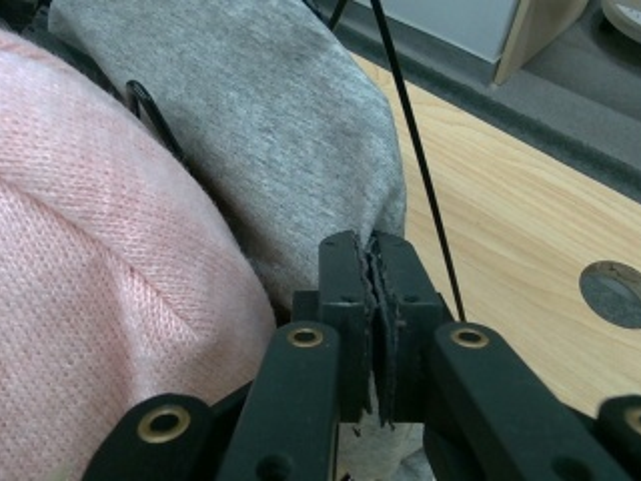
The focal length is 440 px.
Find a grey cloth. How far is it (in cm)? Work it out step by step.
Position in the image: (277, 115)
Opposite edges: (186, 151), (330, 33)
Span in pixels = sqrt((330 - 186)**2 + (151 - 33)**2) = 186 px
True span ~ 6.1 cm
Depth = focal length * true span / span in pixels = 440 * 6.1 / 186 = 14.4 cm
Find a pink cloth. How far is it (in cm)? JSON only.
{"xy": [87, 305], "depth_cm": 8.2}
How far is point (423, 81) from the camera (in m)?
1.39
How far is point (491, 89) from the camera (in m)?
1.35
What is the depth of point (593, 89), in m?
1.34
